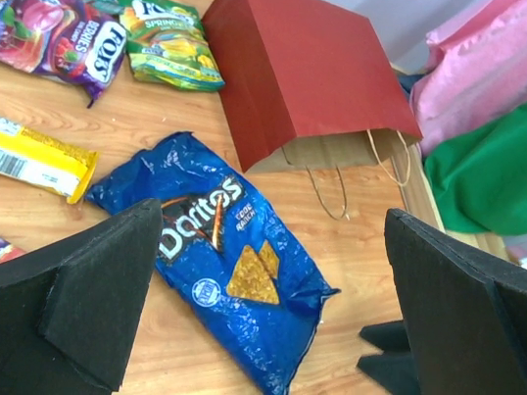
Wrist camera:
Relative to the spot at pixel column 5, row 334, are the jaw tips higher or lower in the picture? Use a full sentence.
The jaw tips are higher in the picture.
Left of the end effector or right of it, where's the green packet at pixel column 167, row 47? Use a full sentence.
Aligning the TCP with the green packet at pixel column 167, row 47 requires a shift to the left.
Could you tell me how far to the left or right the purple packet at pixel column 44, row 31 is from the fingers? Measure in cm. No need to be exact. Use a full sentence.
The off-center distance of the purple packet at pixel column 44, row 31 from the gripper centerline is 25cm left.
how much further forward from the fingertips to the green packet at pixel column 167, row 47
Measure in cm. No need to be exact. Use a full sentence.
The remaining forward travel before the fingers are even with the green packet at pixel column 167, row 47 is 36cm.
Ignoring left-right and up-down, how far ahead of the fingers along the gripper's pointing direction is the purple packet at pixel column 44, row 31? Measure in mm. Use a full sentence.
The forward distance from the fingertips along the approach axis to the purple packet at pixel column 44, row 31 is 284mm.
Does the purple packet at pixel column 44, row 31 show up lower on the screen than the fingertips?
No.
